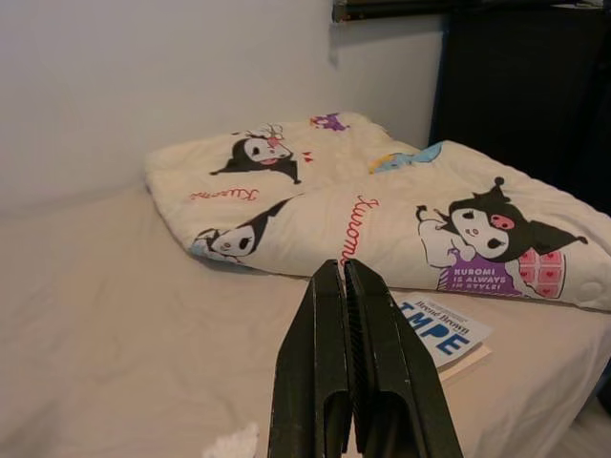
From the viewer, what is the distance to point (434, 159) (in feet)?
2.808

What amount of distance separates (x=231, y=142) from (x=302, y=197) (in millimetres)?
369

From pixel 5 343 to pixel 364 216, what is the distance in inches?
23.33

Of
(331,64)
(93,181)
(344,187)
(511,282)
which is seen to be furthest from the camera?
(331,64)

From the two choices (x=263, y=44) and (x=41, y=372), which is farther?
(x=263, y=44)

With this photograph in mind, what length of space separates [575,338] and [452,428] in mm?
656

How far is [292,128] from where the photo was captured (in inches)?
42.20

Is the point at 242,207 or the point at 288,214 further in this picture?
the point at 242,207

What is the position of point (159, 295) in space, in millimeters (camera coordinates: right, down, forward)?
(-255, 124, 669)

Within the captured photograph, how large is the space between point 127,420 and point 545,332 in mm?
598

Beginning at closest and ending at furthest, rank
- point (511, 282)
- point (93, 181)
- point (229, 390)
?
1. point (229, 390)
2. point (511, 282)
3. point (93, 181)

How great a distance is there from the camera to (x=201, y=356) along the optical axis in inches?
21.94

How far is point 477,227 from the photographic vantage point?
0.652m

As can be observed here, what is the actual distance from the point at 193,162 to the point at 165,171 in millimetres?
68

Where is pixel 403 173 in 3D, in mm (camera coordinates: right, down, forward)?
(204, -108, 830)

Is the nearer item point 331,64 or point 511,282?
point 511,282

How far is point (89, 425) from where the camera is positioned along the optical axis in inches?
18.57

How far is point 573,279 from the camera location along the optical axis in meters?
0.608

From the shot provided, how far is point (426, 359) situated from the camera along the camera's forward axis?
0.076 meters

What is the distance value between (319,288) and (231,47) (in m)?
0.994

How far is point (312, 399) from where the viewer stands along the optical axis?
0.068 meters

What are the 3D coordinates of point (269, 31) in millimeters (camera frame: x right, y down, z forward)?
(-97, -493, 990)

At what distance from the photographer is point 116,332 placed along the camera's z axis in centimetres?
59.7
